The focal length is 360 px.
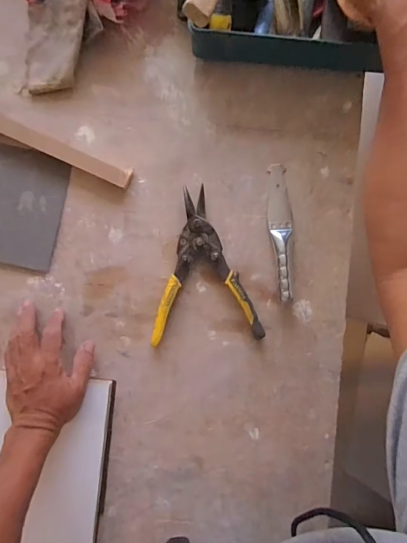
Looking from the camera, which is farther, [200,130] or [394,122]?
[200,130]

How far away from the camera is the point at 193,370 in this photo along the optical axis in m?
0.55

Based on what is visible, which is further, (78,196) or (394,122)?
(78,196)

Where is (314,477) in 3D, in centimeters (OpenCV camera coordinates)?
(17.1, 31.6, 56.0)

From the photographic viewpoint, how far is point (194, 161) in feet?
1.75

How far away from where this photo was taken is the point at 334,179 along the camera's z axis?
21.55 inches

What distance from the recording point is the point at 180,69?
1.741 ft

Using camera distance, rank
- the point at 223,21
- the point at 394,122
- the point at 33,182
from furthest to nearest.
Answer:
the point at 33,182
the point at 223,21
the point at 394,122

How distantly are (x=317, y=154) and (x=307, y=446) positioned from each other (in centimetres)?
44.4

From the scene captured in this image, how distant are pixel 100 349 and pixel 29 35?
18.31 inches

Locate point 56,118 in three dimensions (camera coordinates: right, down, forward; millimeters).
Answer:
(-211, -220, 522)

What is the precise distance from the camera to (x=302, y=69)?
54.3 centimetres

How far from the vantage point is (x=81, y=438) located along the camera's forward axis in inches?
19.94

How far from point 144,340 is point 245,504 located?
295mm

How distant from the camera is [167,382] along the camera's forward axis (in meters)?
0.55

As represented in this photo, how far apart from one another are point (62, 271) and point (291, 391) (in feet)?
1.27

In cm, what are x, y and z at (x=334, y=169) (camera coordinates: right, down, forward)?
(19.7, -15.3, 54.6)

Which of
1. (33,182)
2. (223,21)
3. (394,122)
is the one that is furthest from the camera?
(33,182)

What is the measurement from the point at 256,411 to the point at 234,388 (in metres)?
0.05

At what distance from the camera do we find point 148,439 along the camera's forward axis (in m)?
0.54

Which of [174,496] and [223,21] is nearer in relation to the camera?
[223,21]

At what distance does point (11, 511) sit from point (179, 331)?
0.29 m

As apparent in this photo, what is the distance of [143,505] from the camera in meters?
0.54
